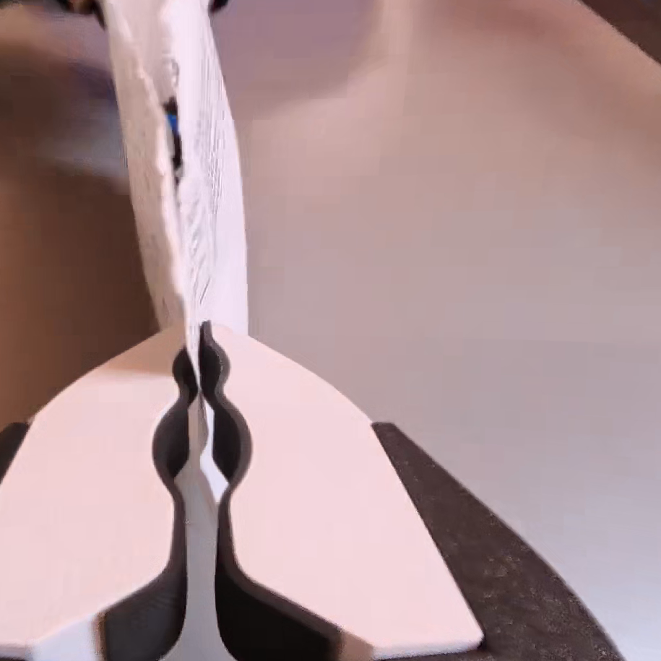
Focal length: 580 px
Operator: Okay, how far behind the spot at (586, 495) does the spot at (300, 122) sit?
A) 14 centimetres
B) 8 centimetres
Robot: A
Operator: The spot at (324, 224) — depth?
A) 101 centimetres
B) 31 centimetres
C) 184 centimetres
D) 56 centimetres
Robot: B
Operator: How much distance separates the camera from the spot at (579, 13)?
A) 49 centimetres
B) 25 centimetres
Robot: A
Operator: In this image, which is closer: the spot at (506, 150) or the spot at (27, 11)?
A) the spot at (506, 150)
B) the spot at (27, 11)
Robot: A
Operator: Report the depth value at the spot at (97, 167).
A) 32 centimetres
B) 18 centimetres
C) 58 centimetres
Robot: A
